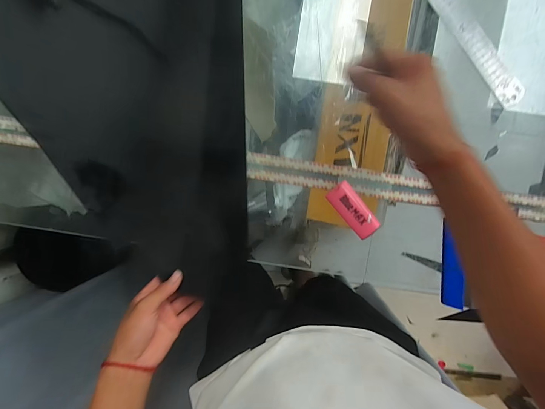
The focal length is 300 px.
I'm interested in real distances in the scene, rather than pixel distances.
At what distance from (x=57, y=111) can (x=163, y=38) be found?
1.993 ft

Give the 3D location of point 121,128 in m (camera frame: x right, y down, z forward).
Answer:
(-0.683, -0.344, 1.335)

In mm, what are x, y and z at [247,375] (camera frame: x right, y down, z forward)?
(-26, 182, 315)

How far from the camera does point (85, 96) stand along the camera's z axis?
118.2cm

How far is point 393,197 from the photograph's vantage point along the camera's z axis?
463 mm

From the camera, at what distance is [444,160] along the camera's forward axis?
285 millimetres

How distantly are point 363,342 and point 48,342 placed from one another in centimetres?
77.3

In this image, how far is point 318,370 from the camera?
28.9cm

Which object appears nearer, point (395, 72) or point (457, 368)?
point (395, 72)

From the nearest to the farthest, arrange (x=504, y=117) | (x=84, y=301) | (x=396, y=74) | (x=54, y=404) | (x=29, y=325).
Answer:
(x=396, y=74) < (x=54, y=404) < (x=29, y=325) < (x=84, y=301) < (x=504, y=117)

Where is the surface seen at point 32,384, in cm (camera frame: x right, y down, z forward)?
(-51.2, 38.3, 63.0)

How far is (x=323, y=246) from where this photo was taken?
135.0 cm

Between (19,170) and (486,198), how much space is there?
3.434 feet

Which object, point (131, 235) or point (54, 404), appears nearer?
point (54, 404)

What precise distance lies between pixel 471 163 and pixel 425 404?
0.683 feet

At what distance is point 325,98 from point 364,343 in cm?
67.1

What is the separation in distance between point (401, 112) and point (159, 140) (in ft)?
4.628

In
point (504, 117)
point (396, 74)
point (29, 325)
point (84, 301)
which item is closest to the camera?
point (396, 74)

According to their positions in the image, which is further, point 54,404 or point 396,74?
point 54,404

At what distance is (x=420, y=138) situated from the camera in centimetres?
29.1

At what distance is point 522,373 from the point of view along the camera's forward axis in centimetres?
28.3

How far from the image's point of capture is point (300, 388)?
27.0 centimetres

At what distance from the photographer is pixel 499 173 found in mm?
1370
